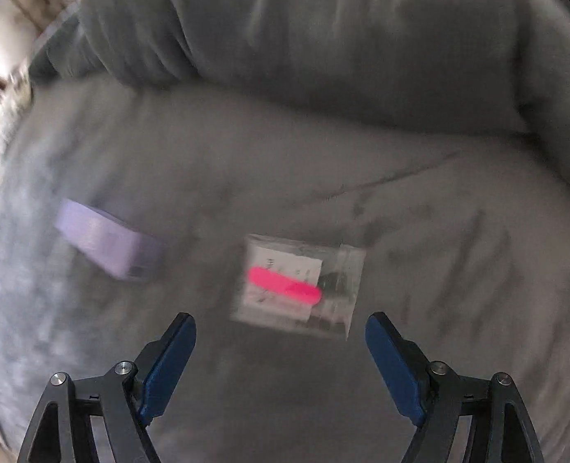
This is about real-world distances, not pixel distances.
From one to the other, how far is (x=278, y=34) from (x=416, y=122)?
0.112 m

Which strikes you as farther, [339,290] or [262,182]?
[262,182]

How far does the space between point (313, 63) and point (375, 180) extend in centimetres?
8.9

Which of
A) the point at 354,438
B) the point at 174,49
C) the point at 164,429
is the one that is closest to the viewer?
the point at 354,438

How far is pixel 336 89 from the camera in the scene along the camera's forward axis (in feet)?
0.491

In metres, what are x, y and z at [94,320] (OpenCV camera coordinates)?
(-0.182, 0.082, 0.180)

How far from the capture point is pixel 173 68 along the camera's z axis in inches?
7.60

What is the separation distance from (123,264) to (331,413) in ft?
0.563

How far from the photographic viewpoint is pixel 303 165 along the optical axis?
0.581 ft

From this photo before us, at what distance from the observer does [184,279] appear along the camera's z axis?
17.2 centimetres

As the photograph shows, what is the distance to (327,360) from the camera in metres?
0.138

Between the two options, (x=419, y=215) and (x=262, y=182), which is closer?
(x=419, y=215)

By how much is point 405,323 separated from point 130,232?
0.193 metres

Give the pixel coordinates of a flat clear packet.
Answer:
(301, 285)

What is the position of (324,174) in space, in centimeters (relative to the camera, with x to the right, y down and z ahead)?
(2.8, -4.0, 17.2)

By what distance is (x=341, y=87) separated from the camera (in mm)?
146

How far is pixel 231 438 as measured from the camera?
132 mm

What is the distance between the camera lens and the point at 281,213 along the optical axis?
0.558ft
